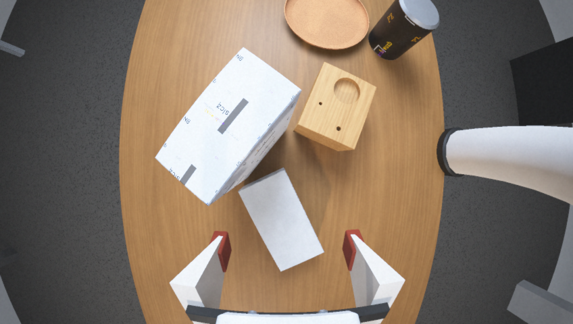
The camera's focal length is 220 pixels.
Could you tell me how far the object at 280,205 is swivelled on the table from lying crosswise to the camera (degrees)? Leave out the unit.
65
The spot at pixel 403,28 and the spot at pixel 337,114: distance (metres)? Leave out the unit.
0.155
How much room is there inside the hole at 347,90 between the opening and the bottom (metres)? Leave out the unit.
0.009
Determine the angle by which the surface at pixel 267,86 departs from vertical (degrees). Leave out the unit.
90
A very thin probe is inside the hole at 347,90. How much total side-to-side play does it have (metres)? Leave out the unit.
0.034
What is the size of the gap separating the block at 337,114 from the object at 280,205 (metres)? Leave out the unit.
0.053
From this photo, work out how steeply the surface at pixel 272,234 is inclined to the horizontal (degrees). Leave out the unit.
0
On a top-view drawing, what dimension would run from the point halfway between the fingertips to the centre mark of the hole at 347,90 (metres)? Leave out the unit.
0.162
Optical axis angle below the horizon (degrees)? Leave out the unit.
87
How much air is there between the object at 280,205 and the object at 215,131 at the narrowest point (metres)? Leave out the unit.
0.009
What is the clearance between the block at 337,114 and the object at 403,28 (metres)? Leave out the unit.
0.092
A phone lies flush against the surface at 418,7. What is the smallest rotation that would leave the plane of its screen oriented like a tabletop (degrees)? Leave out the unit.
0
